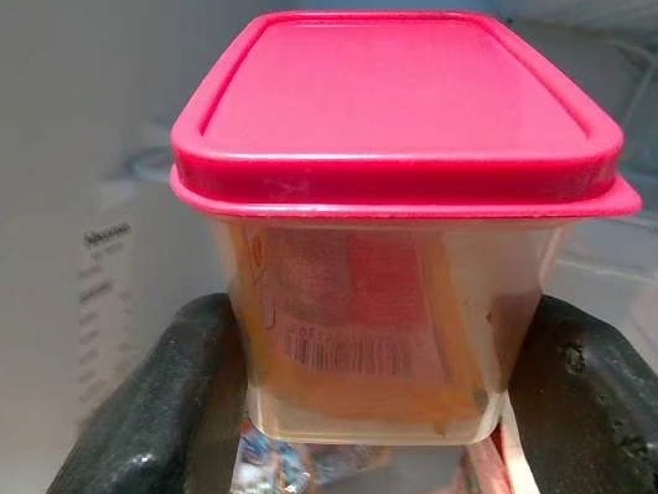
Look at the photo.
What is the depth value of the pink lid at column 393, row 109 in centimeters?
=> 7.7
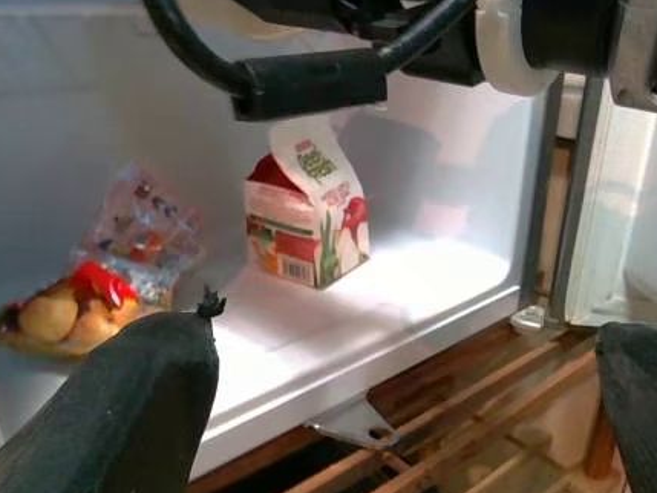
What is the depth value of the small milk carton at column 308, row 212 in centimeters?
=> 41.3
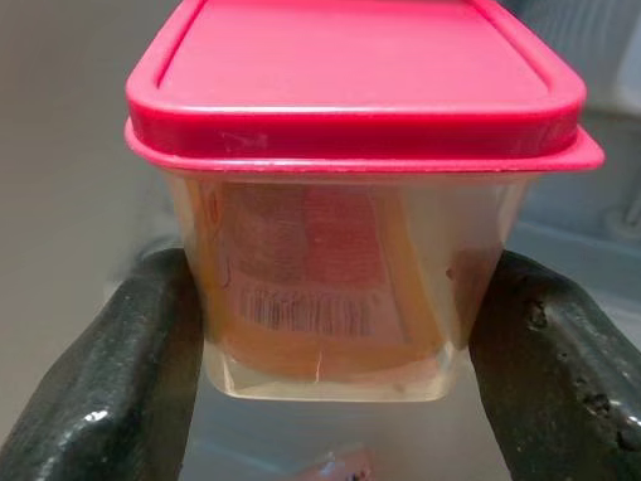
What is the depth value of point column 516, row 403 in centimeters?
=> 7.9
